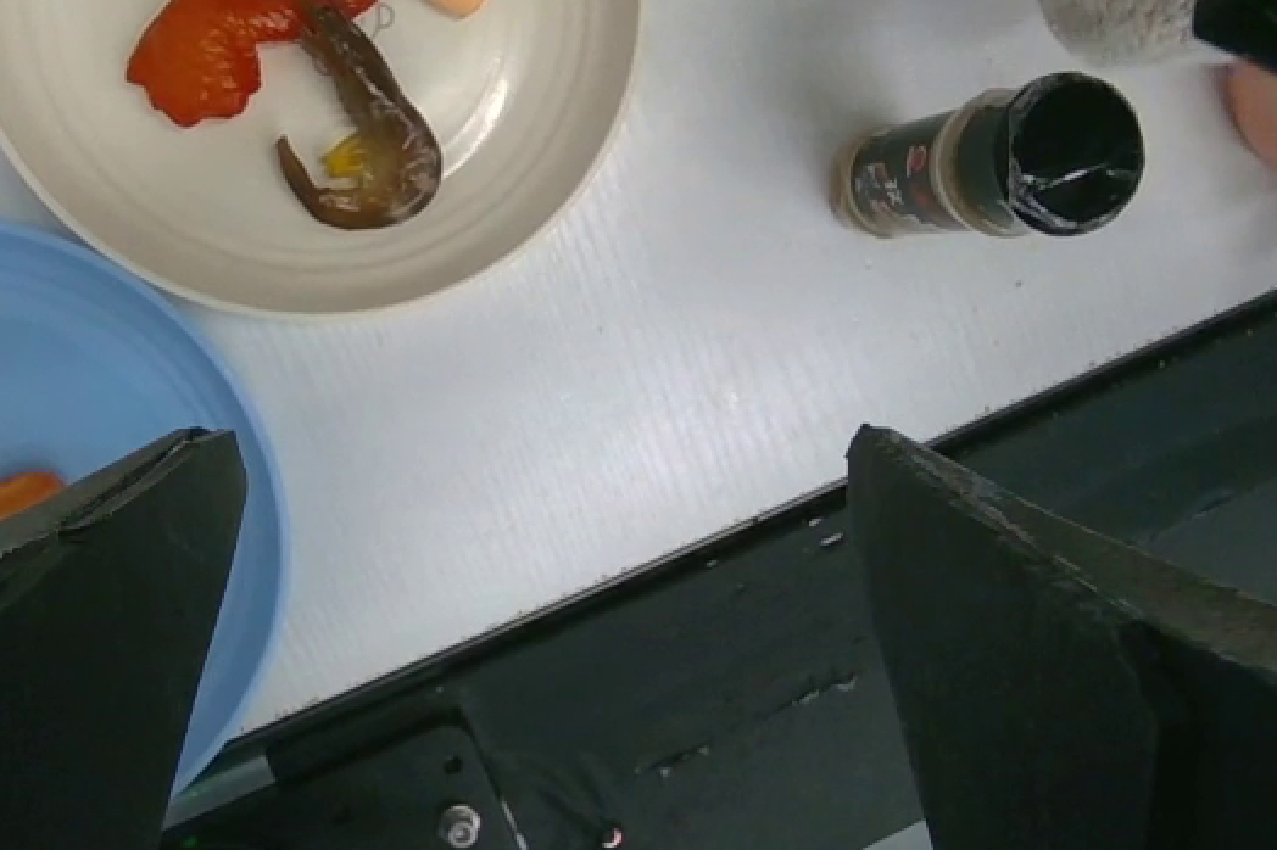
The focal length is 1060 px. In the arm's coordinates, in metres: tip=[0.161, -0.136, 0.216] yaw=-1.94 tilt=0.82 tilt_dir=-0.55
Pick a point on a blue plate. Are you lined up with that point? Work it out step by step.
Blue plate: pixel (37, 366)
Going straight down, the gripper lands at: (429, 335)
Gap right in the image ≈ -0.119 m
Gap up in the image ≈ -0.008 m
Image right, in the arm's axes = (cos(yaw), sin(yaw)) = (cos(-1.94), sin(-1.94)) = (-0.361, -0.933)
Image up, in the arm's axes = (-sin(yaw), cos(yaw)) = (0.933, -0.361)
Move = gap right · image right + gap up · image up = -0.119 · (-0.361, -0.933) + (-0.008) · (0.933, -0.361) = (0.035, 0.114) m
Target = tip + move = (0.161, -0.136) + (0.035, 0.114) = (0.196, -0.022) m
Length of the move = √(0.035² + 0.114²) = 0.119 m
Lined up (within 0.02 m)? 0.119 ≥ 0.02, so no
